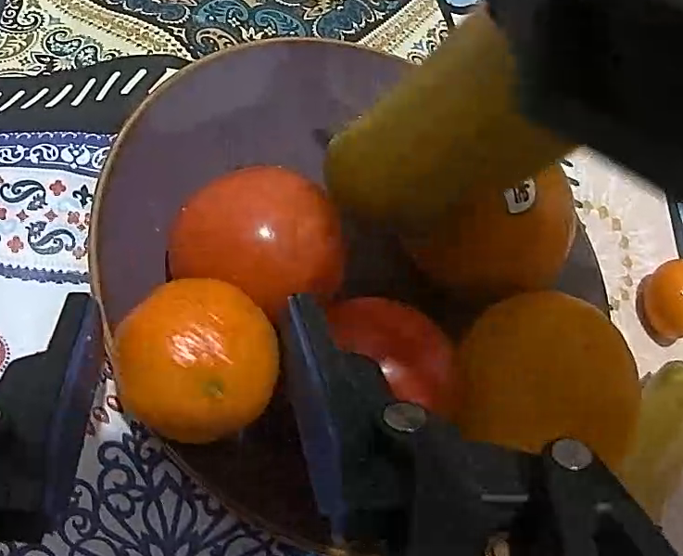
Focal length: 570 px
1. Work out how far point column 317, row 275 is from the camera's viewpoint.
Around 14 centimeters.
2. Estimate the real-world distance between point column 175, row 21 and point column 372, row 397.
That's roughly 19 centimeters.
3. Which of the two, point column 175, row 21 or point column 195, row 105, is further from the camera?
The more distant is point column 175, row 21.
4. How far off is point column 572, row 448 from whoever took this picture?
About 8 centimeters.
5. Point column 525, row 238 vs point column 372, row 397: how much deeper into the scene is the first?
by 7 centimeters
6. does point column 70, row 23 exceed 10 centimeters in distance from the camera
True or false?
true
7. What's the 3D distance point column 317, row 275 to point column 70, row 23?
Estimated: 17 centimeters.
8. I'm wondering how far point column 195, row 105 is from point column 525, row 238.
They're about 12 centimeters apart.
